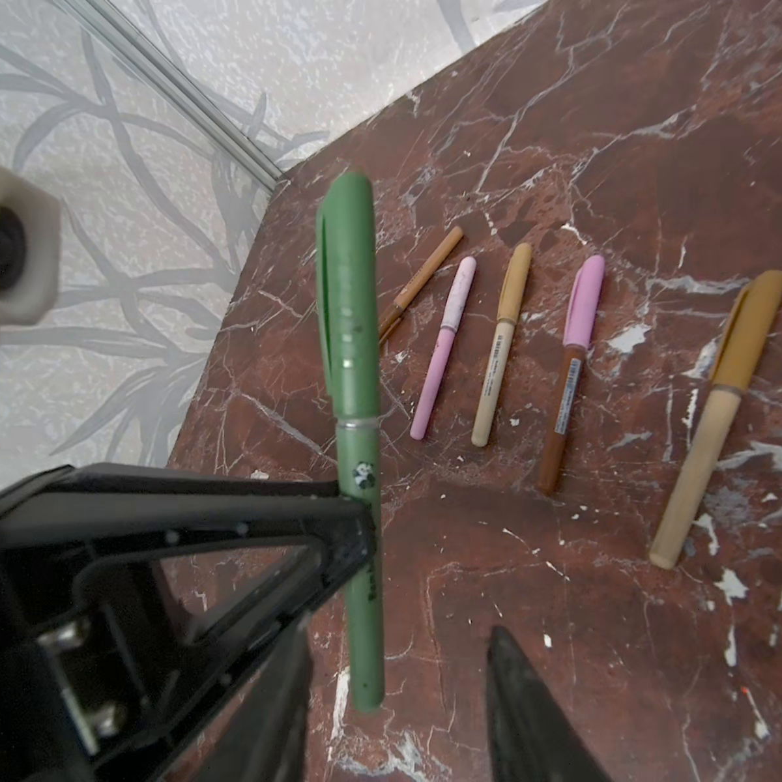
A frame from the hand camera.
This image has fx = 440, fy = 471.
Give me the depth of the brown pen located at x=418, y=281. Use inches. Its depth is about 14.9 inches.
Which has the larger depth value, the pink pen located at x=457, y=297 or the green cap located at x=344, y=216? It's the pink pen.
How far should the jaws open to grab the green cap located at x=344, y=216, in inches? 0.6 inches
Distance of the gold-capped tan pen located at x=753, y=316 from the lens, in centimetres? The gold-capped tan pen located at x=753, y=316 sits about 20.5 centimetres away.
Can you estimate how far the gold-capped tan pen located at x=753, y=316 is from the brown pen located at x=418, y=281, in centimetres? Roughly 23.4 centimetres.
